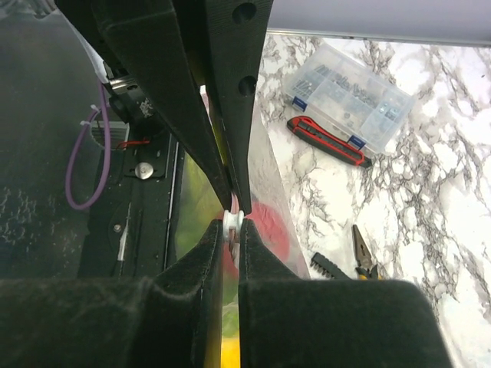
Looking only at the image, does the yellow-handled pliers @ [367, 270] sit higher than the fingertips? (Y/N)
N.

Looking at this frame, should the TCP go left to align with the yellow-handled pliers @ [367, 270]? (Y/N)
N

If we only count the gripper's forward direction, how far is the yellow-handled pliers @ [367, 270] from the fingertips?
The yellow-handled pliers @ [367, 270]: 11.3 cm.

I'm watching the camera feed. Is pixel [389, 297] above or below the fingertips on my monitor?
In the frame, pixel [389, 297] is below the fingertips.

